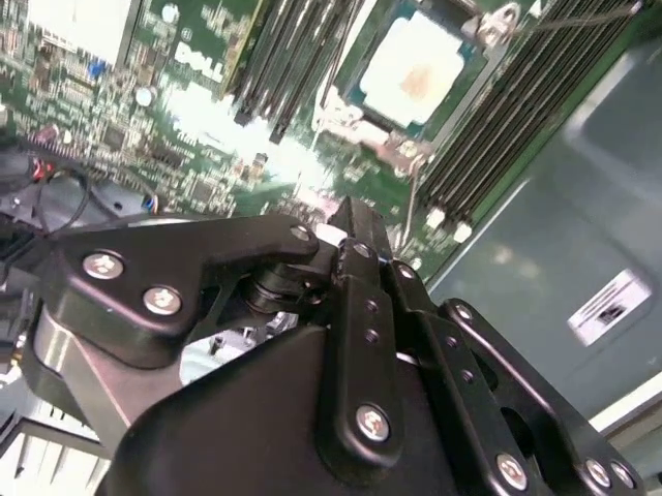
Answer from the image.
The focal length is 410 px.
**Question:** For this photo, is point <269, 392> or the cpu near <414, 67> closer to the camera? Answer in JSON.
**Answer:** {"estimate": "point <269, 392>"}

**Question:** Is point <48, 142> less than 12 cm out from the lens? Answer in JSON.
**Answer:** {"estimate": false}

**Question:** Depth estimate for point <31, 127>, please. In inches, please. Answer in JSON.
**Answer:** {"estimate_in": 9.4}

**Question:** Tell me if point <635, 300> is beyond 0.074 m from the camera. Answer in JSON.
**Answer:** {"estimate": true}

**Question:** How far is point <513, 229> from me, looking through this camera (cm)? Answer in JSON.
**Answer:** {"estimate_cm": 23.4}

